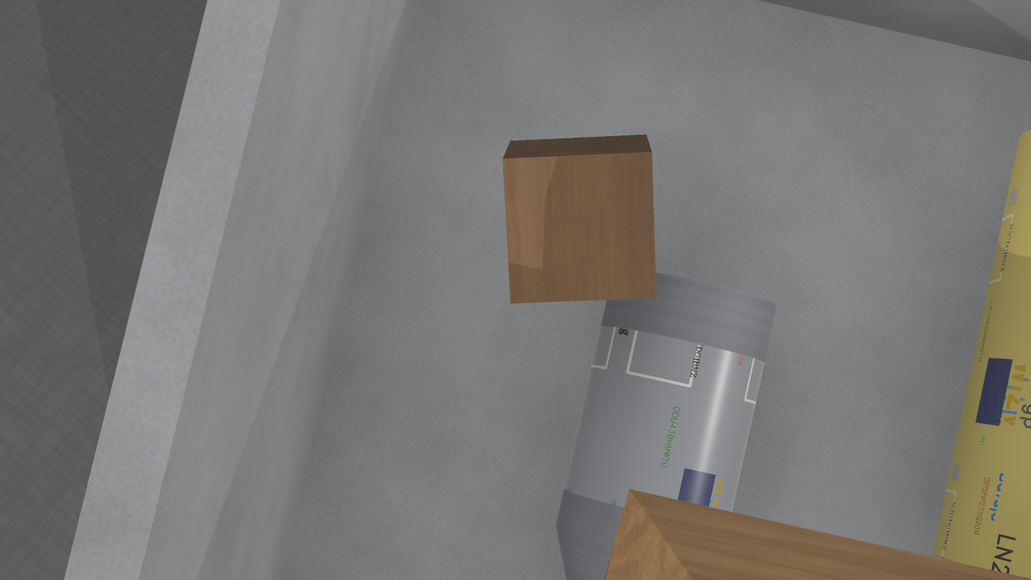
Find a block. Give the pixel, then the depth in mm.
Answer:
(579,218), 329 mm

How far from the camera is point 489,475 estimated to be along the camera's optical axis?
1.296 ft

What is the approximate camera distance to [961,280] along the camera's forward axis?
39.8 cm

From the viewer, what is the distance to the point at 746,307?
0.358 m

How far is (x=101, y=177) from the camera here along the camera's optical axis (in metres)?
0.404

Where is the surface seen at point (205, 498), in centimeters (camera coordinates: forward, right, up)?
(26.6, -5.7, -3.8)

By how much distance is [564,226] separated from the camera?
33.0cm

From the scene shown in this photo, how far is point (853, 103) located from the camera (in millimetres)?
402

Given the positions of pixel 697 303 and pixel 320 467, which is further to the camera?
pixel 320 467

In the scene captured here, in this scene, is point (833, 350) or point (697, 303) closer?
point (697, 303)

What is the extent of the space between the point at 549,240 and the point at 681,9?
10.6 cm

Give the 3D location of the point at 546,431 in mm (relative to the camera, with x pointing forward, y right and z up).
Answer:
(396, 8, -39)

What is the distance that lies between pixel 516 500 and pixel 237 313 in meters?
0.156

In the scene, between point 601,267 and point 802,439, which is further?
point 802,439

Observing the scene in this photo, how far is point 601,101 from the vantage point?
15.83 inches

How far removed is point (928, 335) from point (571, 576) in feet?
0.393

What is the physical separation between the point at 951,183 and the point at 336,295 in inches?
6.71

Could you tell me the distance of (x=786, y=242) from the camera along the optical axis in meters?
0.399
